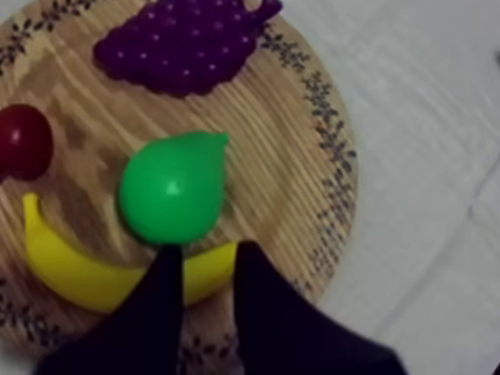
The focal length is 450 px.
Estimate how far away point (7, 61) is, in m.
0.338
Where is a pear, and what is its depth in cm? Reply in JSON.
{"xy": [173, 182], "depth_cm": 26.9}
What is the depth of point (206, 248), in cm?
31.1
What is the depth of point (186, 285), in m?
0.283
